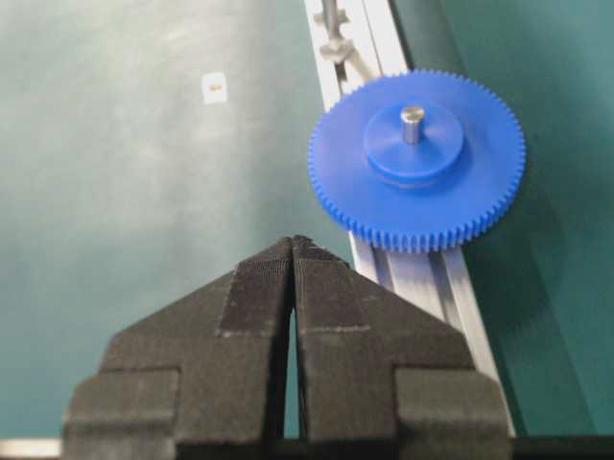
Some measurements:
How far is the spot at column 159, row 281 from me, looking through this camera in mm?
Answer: 391 mm.
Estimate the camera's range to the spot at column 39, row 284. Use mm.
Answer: 404 mm.
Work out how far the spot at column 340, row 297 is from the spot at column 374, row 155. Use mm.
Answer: 234 mm.
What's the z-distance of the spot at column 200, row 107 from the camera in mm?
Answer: 459 mm.
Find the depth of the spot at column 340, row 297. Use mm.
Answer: 110 mm.
